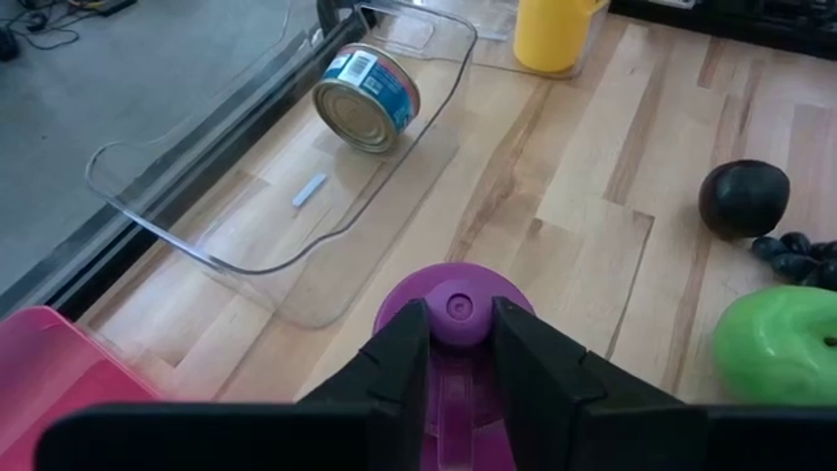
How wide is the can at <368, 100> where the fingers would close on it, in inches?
Approximately 3.0 inches.
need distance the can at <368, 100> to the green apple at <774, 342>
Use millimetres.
Approximately 302 millimetres.
